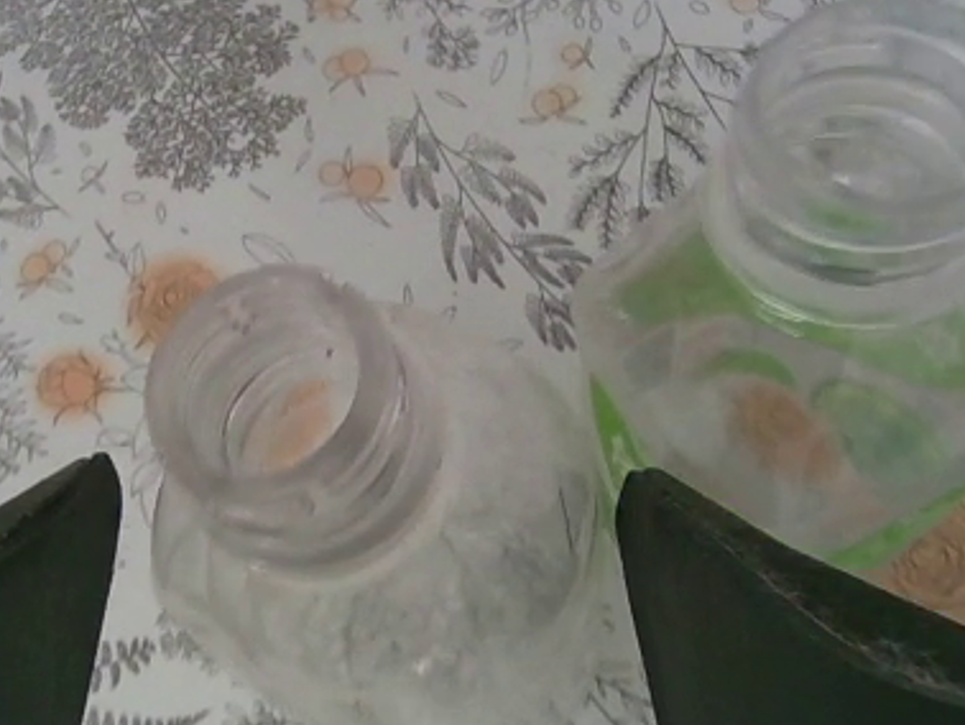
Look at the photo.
To set a cup down as far from the green-tinted bottle near (x=823, y=315) as possible, which side of the image should it go on, left or right?
left

In the camera image, is it false that the green-tinted bottle near (x=823, y=315) isn't on the colourless bottle near (x=376, y=493)'s right?
yes

